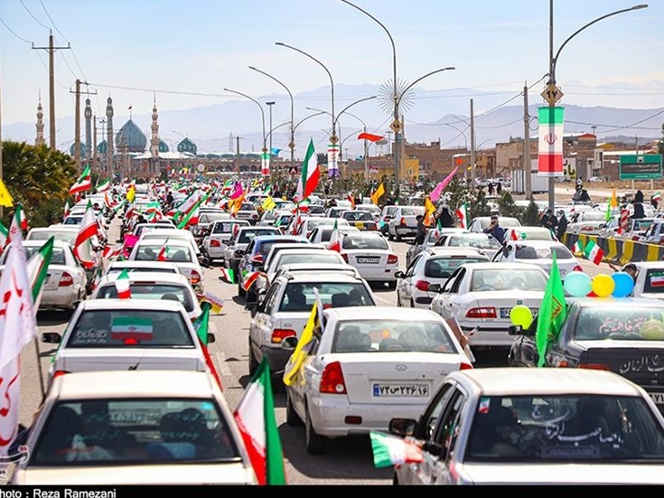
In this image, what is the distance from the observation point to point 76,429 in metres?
7.25

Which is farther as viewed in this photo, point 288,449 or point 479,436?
point 288,449

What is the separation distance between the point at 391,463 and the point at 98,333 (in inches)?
214

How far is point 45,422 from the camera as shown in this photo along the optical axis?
285 inches

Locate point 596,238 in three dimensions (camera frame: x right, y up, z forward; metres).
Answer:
(8.28, 0.34, 41.92)

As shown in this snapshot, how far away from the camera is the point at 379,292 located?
99.5ft

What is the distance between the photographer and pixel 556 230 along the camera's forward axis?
43834mm

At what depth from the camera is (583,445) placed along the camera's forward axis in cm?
720

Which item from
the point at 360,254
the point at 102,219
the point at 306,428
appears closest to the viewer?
the point at 306,428

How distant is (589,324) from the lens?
1272 cm

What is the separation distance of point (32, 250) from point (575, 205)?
147 feet

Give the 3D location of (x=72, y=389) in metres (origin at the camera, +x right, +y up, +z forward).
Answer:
(-1.45, -0.79, 7.52)

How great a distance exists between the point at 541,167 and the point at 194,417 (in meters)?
30.8

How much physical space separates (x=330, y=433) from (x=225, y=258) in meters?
27.1

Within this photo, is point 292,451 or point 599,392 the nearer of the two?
point 599,392

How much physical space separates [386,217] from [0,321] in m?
50.1

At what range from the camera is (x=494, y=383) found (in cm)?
748

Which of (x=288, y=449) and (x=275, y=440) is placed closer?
(x=275, y=440)

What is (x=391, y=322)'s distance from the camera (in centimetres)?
1212

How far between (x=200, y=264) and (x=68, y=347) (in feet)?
44.3

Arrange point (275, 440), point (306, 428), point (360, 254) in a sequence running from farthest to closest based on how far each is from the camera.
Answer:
point (360, 254)
point (306, 428)
point (275, 440)

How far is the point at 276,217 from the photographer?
47.8 m

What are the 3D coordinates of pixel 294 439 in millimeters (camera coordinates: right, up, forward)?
(-350, -1756, 12369)
